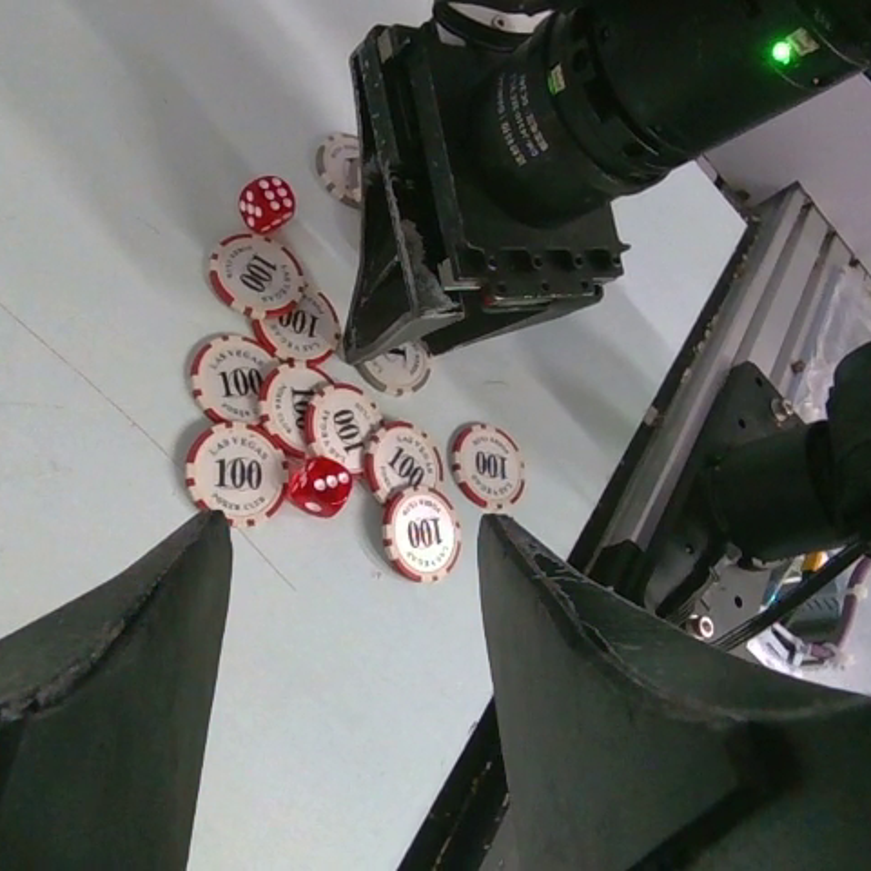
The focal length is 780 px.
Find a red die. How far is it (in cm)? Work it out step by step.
Pixel: (318, 479)
Edge pixels: (293, 473), (348, 500)
Apparent span = √((348 - 293)² + (500 - 473)²) = 61 px
Physical span ≈ 2.4 cm
Depth = focal length · physical span / apparent span = 780 · 2.4 / 61 = 30.7 cm
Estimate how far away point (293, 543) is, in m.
0.30
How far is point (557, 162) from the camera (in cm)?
23.1
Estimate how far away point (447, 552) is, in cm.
32.6
